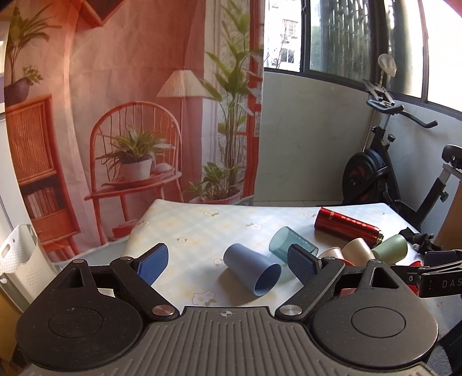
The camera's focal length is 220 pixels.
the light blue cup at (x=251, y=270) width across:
60 millimeters
